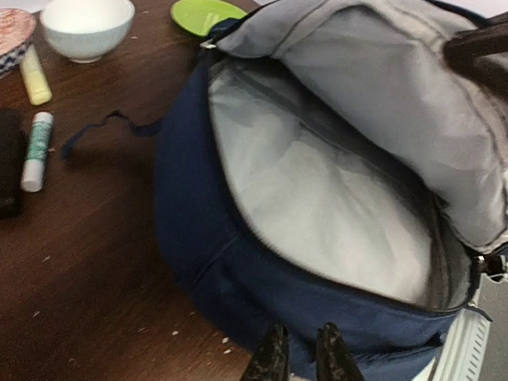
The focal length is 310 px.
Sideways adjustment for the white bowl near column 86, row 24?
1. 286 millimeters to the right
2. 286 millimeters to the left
2.
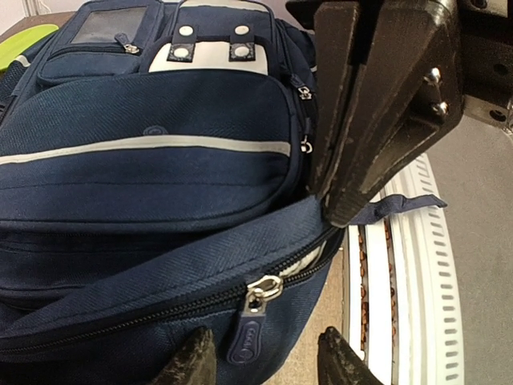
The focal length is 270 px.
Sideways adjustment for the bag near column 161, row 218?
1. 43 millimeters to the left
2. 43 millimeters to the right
1.
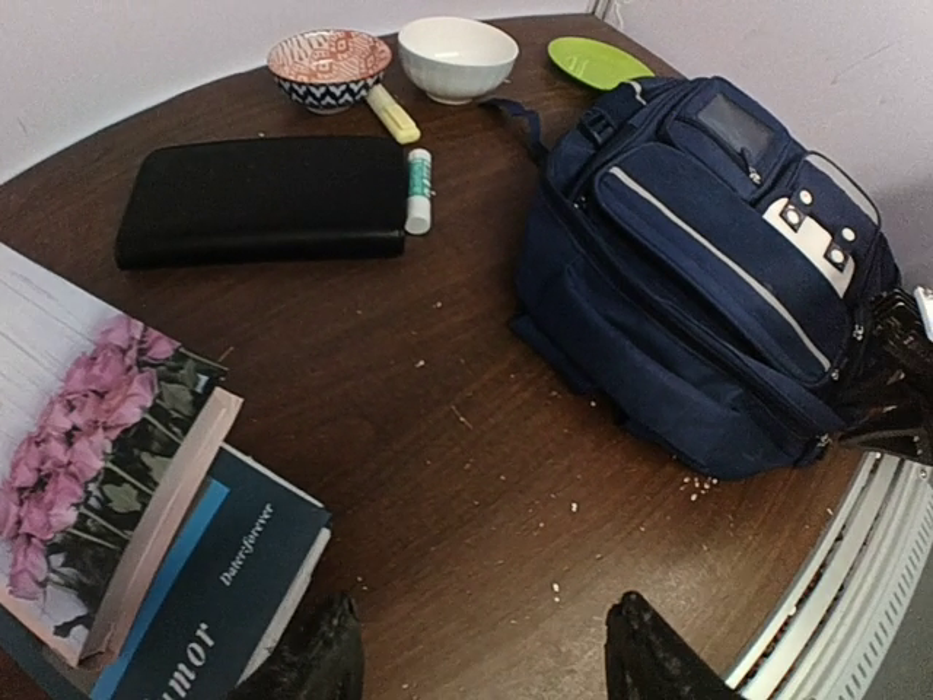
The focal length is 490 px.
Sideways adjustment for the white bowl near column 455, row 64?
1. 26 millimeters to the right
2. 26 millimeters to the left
2.
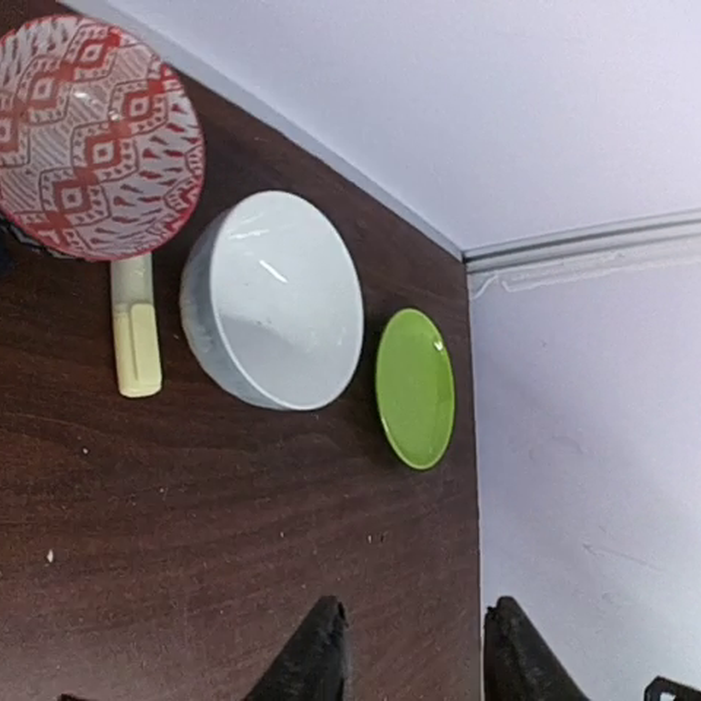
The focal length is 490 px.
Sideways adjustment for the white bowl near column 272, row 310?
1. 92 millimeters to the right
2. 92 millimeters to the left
2.
